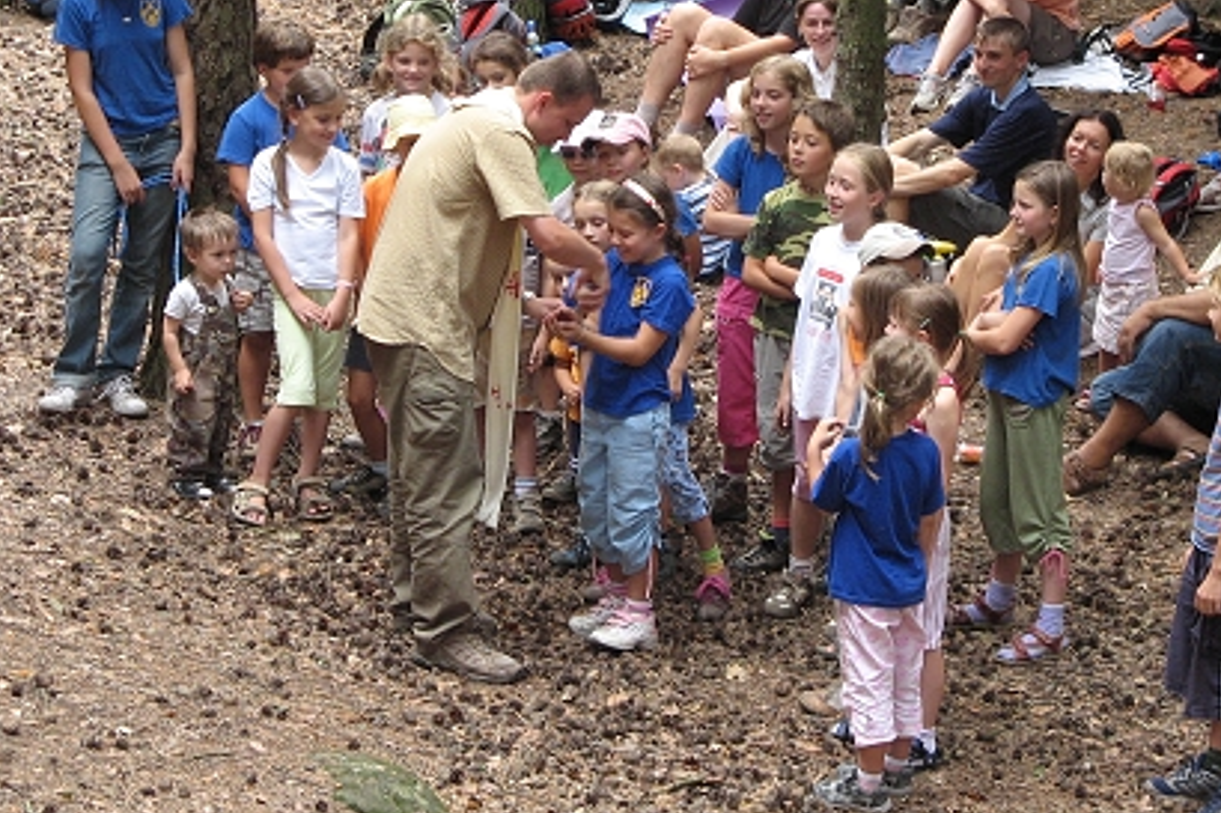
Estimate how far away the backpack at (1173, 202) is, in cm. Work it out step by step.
Edge pixels: (1184, 160), (1173, 237)
Actual size ≈ 36.5 cm
Size in pixels = √((1184 - 1173)² + (237 - 160)²) = 78 px
Focal length ≈ 2110 px
Distance from the camera = focal length · actual size / size in pixels = 2110 · 36.5 / 78 = 987.4 cm
